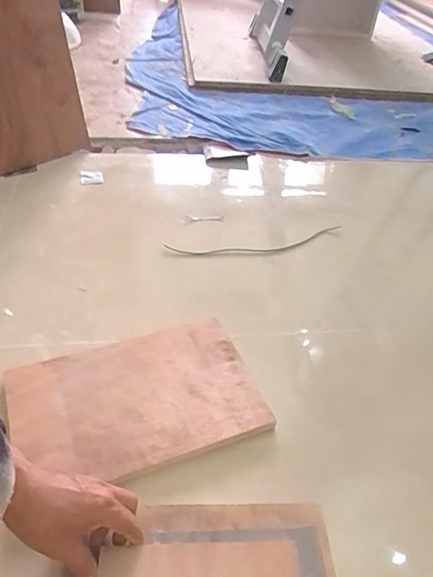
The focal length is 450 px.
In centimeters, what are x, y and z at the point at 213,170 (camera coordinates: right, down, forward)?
(-0.7, -29.5, 111.5)

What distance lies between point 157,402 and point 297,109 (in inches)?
43.86

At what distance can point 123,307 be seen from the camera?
0.749 m

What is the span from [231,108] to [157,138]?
29.3cm

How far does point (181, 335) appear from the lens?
0.701 metres

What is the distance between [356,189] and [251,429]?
2.568 feet

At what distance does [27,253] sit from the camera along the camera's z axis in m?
0.842

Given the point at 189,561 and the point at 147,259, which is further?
the point at 147,259

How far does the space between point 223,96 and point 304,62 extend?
17.69 inches

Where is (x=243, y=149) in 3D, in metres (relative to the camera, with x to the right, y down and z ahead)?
(0.072, -0.367, 1.181)

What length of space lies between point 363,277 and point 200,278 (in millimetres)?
325

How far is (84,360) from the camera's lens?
64.8 cm

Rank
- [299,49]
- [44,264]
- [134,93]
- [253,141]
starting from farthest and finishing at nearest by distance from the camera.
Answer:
1. [299,49]
2. [134,93]
3. [253,141]
4. [44,264]

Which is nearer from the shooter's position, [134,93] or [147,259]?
[147,259]

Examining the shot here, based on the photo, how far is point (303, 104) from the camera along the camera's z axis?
1.403 meters

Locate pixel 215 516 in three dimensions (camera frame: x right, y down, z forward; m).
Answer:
(-0.001, 0.259, 0.505)

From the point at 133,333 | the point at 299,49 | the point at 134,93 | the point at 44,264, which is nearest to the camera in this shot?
the point at 133,333

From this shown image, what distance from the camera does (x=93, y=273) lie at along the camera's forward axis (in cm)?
81.7

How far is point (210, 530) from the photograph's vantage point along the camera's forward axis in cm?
49.5

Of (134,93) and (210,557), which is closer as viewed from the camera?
(210,557)

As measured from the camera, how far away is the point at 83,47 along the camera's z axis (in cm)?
166.6

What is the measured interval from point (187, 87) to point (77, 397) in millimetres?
1164

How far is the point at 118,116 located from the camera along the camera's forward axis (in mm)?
1272
